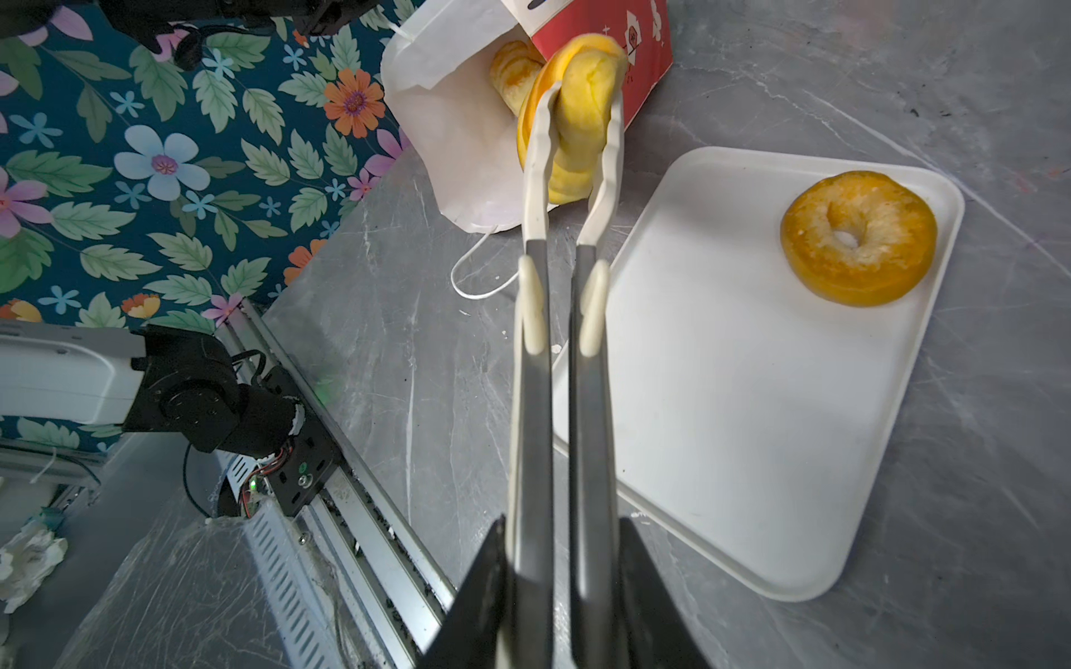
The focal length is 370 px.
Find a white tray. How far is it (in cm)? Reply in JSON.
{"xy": [760, 377], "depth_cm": 26.9}
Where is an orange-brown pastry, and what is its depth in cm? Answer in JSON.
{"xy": [857, 226], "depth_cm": 27.2}
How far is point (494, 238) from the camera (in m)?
0.455
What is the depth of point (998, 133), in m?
0.285
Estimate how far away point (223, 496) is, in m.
0.421
